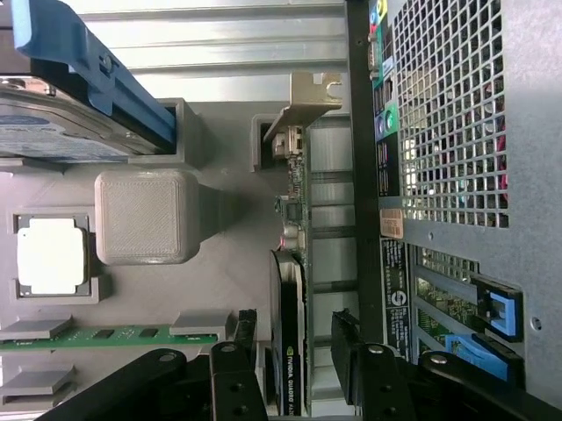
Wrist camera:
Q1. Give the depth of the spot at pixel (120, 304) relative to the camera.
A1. 24.2 centimeters or so.

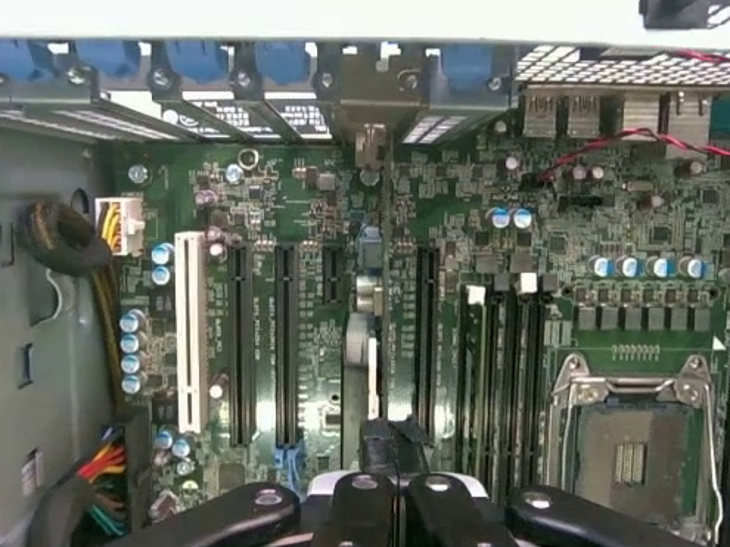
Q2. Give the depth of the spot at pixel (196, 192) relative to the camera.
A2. 25.0 centimeters or so.

